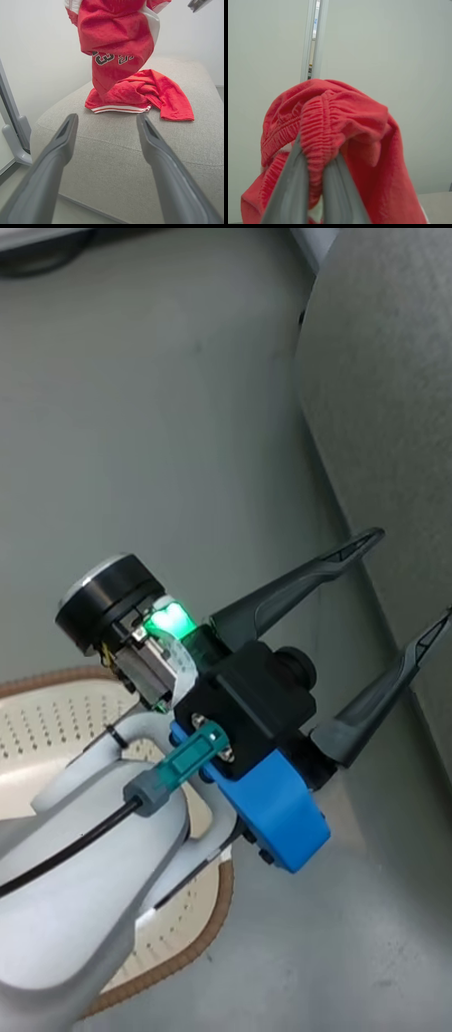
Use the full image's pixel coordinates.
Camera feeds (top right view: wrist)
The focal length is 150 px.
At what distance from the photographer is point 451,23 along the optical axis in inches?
32.70

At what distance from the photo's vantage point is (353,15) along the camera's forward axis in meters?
0.625

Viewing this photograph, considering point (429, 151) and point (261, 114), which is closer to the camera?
point (261, 114)

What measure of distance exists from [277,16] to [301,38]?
4.50 inches

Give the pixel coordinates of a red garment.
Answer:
[337,125]

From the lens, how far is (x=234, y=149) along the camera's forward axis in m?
0.536

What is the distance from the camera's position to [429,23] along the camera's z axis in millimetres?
778

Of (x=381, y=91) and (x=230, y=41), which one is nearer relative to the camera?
(x=230, y=41)

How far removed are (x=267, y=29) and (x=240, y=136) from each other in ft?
1.380

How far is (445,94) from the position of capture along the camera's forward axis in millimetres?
906

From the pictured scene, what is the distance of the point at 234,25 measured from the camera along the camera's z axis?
473 mm

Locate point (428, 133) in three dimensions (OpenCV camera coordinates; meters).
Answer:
(0.481, 0.119, 0.908)

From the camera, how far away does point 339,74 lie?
2.152 ft

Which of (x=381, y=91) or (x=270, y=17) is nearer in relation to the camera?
(x=270, y=17)

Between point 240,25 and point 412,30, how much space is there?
73.6cm

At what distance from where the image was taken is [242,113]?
0.530 metres

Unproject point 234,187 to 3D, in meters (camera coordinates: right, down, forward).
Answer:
(-0.427, 0.309, 0.558)

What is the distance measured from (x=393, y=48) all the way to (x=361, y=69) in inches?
7.25
